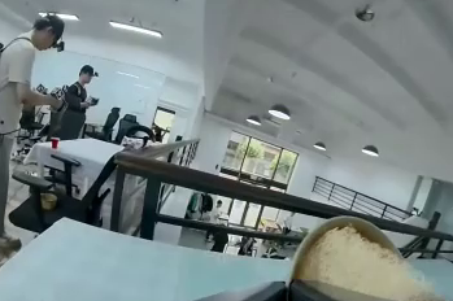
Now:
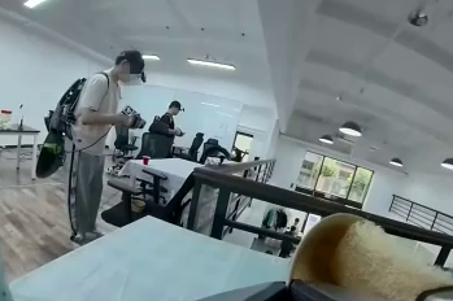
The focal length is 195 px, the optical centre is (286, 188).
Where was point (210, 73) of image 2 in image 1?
[133, 39]
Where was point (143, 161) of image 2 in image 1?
[52, 144]
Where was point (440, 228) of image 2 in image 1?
[359, 208]
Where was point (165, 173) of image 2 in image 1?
[78, 157]
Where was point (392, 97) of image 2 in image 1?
[322, 85]
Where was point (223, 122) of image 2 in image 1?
[143, 96]
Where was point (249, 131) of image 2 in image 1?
[171, 107]
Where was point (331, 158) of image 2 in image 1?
[257, 140]
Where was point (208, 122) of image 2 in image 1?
[125, 95]
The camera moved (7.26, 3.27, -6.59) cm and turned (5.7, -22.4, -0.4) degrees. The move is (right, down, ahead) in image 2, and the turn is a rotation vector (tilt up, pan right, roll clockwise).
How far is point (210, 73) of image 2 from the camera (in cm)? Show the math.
Same point in image 1: (133, 39)
Lens distortion: too large to triangulate
Estimated depth ≈ 467.2 cm
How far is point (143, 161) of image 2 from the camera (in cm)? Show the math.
Same point in image 1: (52, 144)
Lens distortion: too large to triangulate
Estimated depth ≈ 163.2 cm
